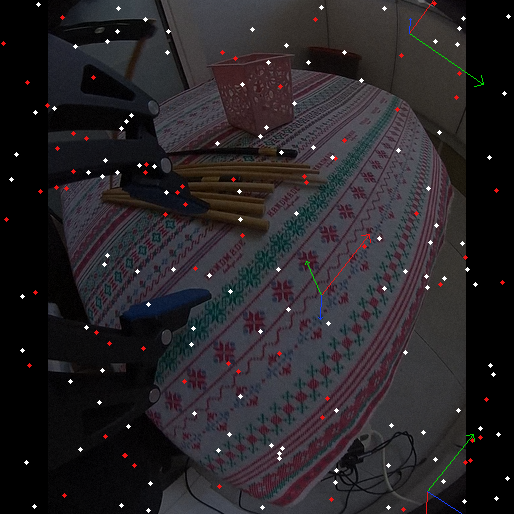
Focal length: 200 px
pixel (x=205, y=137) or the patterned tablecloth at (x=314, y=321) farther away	pixel (x=205, y=137)
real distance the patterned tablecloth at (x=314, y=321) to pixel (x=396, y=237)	4 in
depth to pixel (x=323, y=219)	6 in
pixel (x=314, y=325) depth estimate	5 in
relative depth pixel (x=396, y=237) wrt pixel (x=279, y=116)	-3 in
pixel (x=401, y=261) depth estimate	5 in
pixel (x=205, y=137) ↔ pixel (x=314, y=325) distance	10 in
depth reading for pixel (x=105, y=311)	6 in
